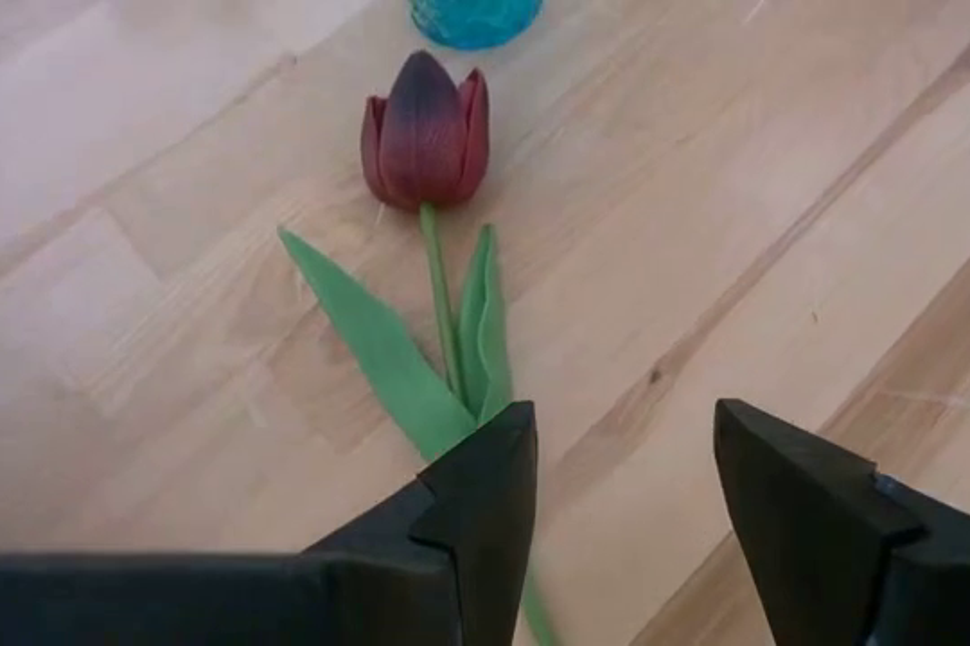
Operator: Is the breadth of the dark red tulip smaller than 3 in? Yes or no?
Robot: yes
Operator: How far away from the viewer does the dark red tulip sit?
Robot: 6.9 in
